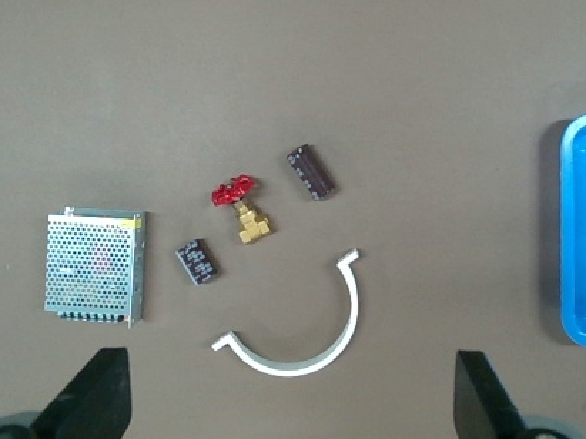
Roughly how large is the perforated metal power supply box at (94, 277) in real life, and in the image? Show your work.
True size ≈ 12.5 cm
Edge pixels: (92, 320), (98, 209)
Size in the image = √((98 − 92)² + (320 − 209)²) = 111 px
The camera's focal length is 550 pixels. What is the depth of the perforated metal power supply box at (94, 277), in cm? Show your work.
Depth = focal length × true size ÷ size in the image = 550 × 12.5 ÷ 111 = 61.9 cm
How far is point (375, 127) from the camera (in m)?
0.649
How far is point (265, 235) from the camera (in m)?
0.651
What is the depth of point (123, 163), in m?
0.653
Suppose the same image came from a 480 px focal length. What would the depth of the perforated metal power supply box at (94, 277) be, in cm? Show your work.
Depth = focal length × true size ÷ size in the image = 480 × 12.5 ÷ 111 = 54.1 cm
